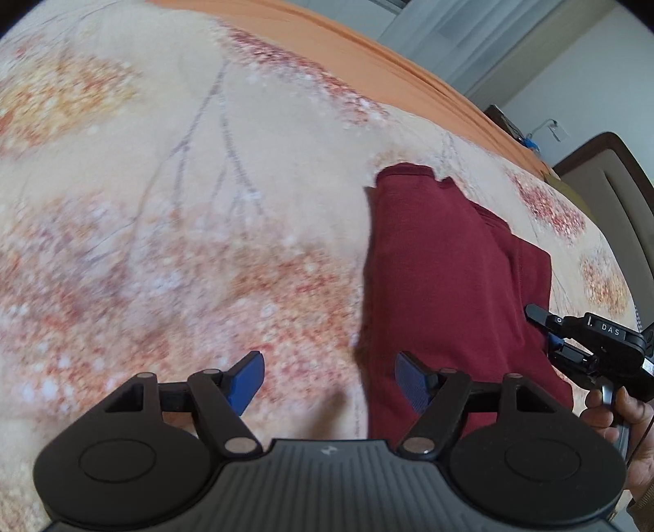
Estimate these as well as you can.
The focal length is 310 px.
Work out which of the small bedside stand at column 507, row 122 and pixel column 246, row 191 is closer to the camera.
Pixel column 246, row 191
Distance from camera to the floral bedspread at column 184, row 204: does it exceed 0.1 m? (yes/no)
Yes
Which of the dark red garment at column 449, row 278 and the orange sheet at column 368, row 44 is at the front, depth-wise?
The dark red garment
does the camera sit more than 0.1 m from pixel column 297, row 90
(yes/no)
Yes
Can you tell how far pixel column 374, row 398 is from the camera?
0.196 m
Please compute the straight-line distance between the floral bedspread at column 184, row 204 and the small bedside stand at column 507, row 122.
2.273 m
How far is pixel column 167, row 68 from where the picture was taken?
0.193 m
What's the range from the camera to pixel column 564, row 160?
1.353 m
